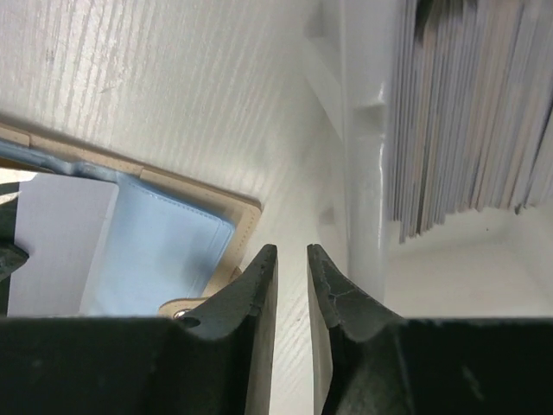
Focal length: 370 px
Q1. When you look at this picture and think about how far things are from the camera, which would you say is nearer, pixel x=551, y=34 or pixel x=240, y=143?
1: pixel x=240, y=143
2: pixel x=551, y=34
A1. 2: pixel x=551, y=34

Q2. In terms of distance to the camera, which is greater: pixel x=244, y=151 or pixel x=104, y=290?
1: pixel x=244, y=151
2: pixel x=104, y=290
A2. 2: pixel x=104, y=290

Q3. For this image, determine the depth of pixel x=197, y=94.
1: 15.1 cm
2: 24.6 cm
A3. 1: 15.1 cm

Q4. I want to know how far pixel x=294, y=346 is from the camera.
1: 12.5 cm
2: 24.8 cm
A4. 2: 24.8 cm

